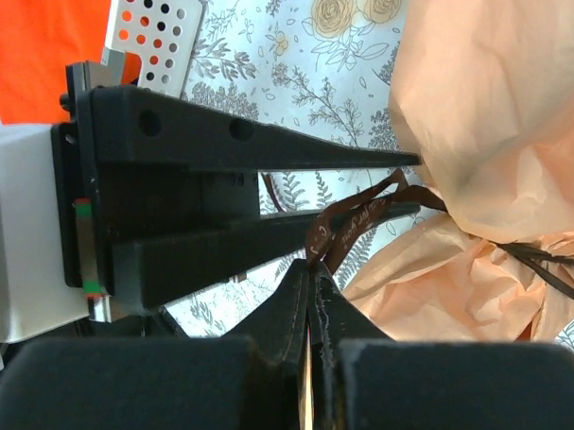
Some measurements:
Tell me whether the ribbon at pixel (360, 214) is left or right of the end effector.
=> right
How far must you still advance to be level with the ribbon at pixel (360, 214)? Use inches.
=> 1
